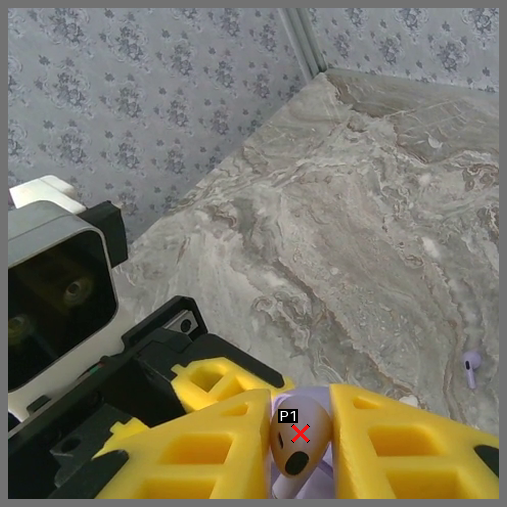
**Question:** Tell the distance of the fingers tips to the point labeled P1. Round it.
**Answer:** 1 cm

